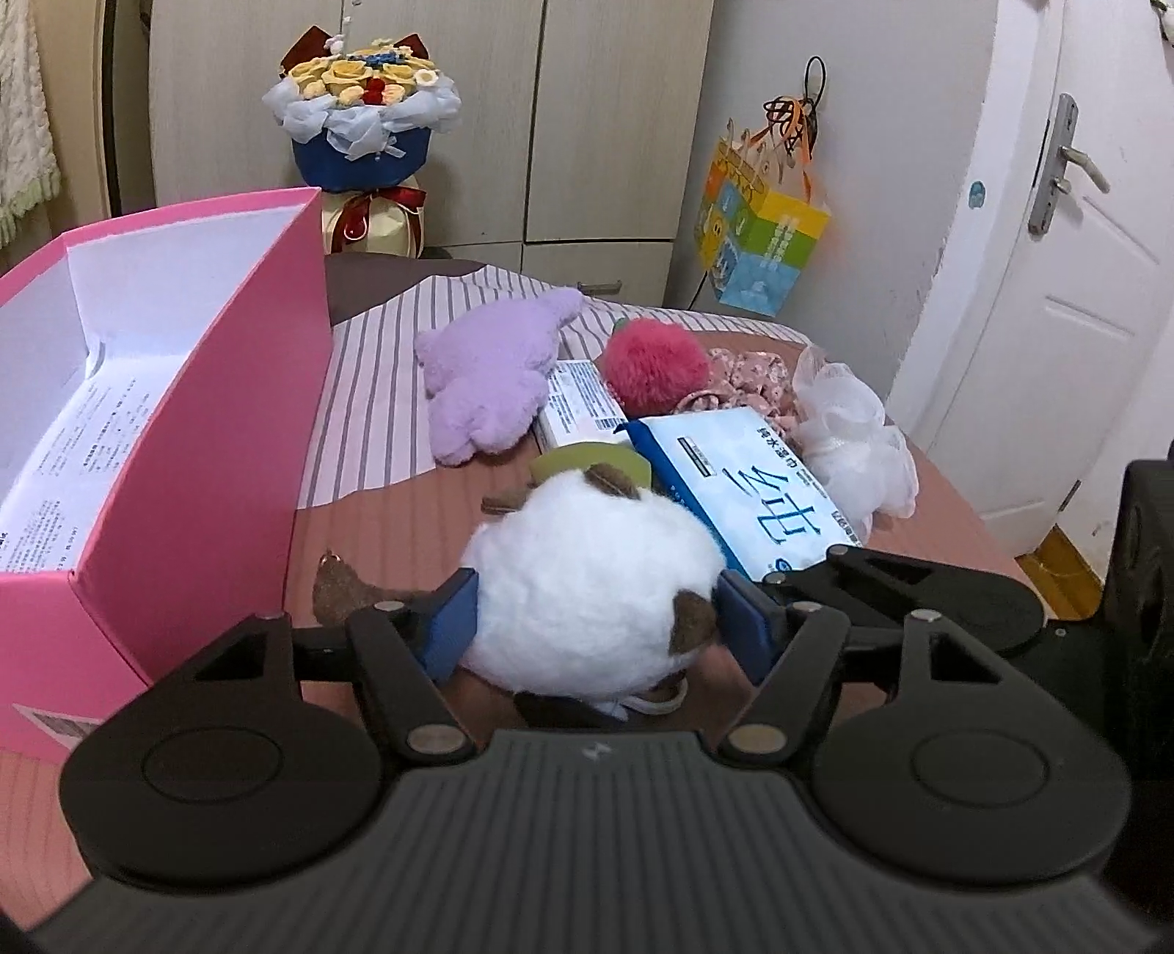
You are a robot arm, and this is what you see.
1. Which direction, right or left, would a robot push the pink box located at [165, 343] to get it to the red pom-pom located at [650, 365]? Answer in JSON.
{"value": "right"}
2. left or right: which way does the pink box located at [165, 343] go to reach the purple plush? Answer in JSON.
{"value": "right"}
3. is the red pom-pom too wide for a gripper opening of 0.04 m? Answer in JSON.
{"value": true}
